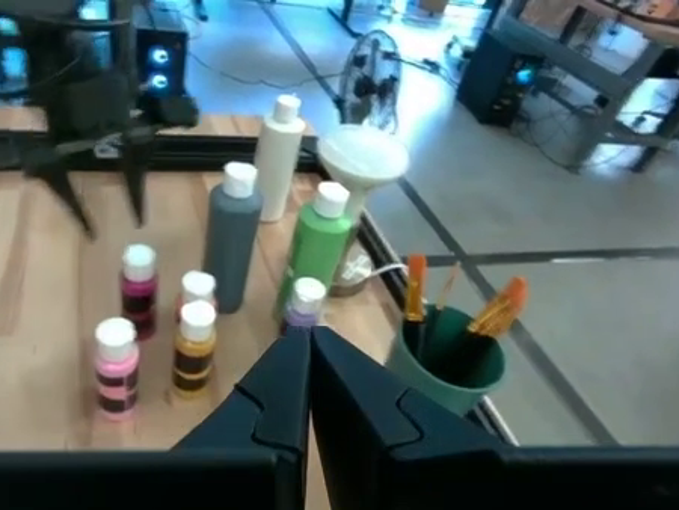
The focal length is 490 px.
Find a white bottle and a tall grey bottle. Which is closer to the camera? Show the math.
White bottle: pixel (279, 141), depth ≈ 57.2 cm
Tall grey bottle: pixel (236, 204), depth ≈ 43.5 cm
Depths: 43.5 < 57.2
Closer to the camera: tall grey bottle
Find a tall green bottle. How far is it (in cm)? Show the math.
Position in the image: (323, 227)
Opposite edges: (291, 246), (341, 259)
Apparent span = √((341 − 291)² + (259 − 246)²) = 52 px
Real span ≈ 4.8 cm
Distance from the camera = focal length × real span / apparent span = 490 × 4.8 / 52 = 45.2 cm
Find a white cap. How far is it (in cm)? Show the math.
Position in the image: (199, 314)
Opposite edges: (196, 341), (199, 301)
Apparent span = √((199 − 196)² + (341 − 301)²) = 40 px
Real span ≈ 3.2 cm
Distance from the camera = focal length × real span / apparent span = 490 × 3.2 / 40 = 39.2 cm
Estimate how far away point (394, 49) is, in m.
2.486
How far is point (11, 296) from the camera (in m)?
0.488
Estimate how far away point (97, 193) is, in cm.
63.9
